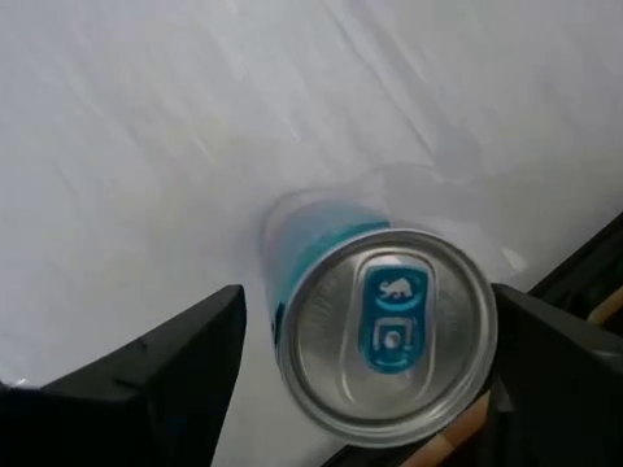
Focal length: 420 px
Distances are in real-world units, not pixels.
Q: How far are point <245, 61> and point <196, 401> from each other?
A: approx. 18.1 centimeters
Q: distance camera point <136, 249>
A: approx. 22.1 centimeters
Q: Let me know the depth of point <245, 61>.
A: approx. 21.3 centimeters
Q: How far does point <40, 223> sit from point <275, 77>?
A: approx. 13.8 centimeters
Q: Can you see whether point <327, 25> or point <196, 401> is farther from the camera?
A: point <327, 25>
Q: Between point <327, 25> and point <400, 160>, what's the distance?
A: approx. 7.9 centimeters
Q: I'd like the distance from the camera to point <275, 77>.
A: approx. 21.6 centimeters
